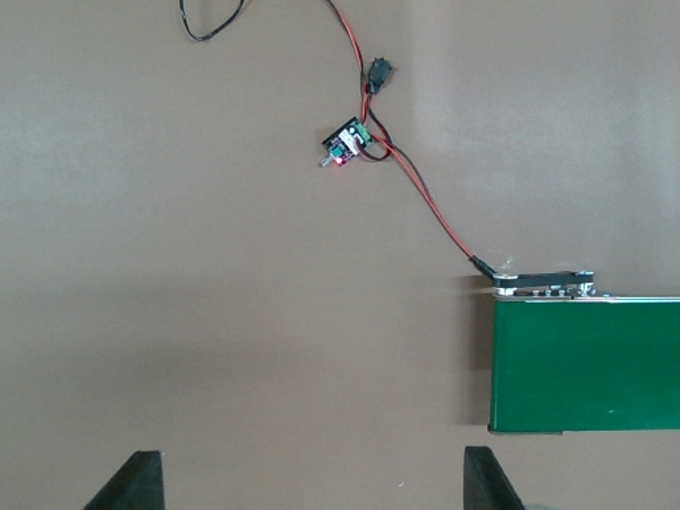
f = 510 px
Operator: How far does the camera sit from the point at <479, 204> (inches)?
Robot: It's about 23.9 inches away.
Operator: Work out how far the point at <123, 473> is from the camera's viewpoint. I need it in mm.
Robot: 135 millimeters or so.
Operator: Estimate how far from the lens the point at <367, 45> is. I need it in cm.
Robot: Around 58.8 centimeters.
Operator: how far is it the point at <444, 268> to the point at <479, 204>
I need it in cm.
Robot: About 8.8 centimeters apart.
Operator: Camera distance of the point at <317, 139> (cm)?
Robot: It's roughly 60.1 centimeters from the lens.
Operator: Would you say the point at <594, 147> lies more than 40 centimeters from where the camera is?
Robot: yep
